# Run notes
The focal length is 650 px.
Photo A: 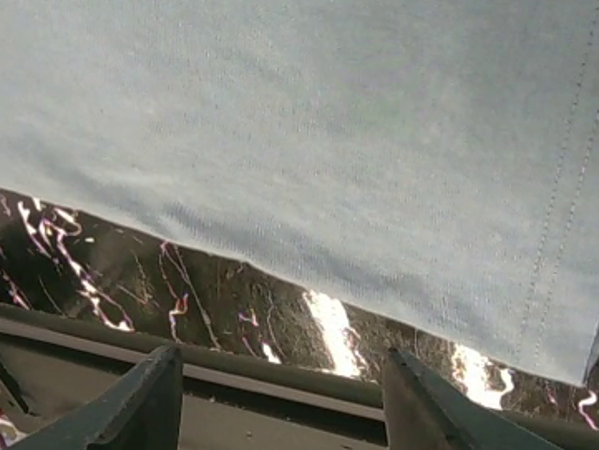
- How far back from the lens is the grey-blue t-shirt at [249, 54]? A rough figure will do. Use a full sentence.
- In this image, the depth of the grey-blue t-shirt at [249, 54] is roughly 215 millimetres.
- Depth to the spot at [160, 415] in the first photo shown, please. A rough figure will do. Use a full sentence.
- Along the camera's viewing axis, the spot at [160, 415] in the first photo shown is 120 millimetres out.
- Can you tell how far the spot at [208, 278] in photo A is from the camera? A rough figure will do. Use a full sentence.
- Looking through the camera, the spot at [208, 278] in photo A is about 298 millimetres away.
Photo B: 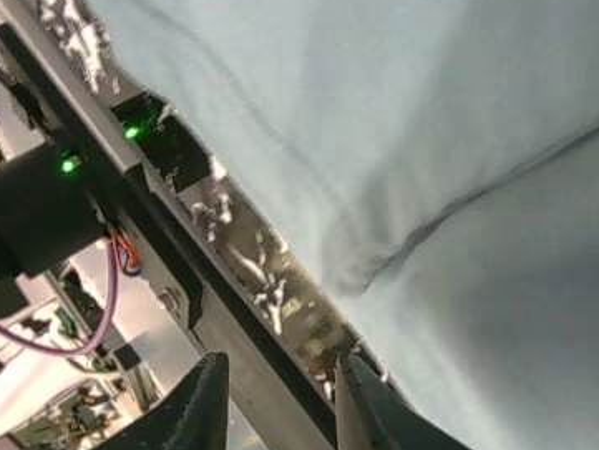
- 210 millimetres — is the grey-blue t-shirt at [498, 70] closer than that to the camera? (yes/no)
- Yes
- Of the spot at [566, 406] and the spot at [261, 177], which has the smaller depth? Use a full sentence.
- Between the spot at [261, 177] and the spot at [566, 406], the nearer to the camera turns out to be the spot at [566, 406].
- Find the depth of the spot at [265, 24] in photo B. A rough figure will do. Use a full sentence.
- From the lens, the spot at [265, 24] in photo B is about 140 millimetres away.
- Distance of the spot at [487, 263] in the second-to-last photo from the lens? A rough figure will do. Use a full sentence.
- By my estimate, the spot at [487, 263] in the second-to-last photo is 215 millimetres from the camera.
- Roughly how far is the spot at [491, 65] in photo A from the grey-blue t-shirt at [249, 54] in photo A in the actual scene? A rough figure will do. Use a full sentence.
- A straight line from the spot at [491, 65] in photo A to the grey-blue t-shirt at [249, 54] in photo A would be 78 millimetres long.
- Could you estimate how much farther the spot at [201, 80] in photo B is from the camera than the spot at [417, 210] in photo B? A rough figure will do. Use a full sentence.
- Subtracting the depth of the spot at [417, 210] in photo B from that of the spot at [201, 80] in photo B gives 44 millimetres.
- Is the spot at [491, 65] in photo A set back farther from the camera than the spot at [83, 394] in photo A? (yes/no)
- No
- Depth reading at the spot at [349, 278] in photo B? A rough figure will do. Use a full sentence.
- The estimated depth of the spot at [349, 278] in photo B from the camera is 165 millimetres.
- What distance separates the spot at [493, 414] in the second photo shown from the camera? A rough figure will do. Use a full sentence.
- The scene depth at the spot at [493, 414] in the second photo shown is 153 millimetres.
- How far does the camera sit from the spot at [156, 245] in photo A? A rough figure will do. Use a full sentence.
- Measured from the camera, the spot at [156, 245] in photo A is 302 millimetres away.
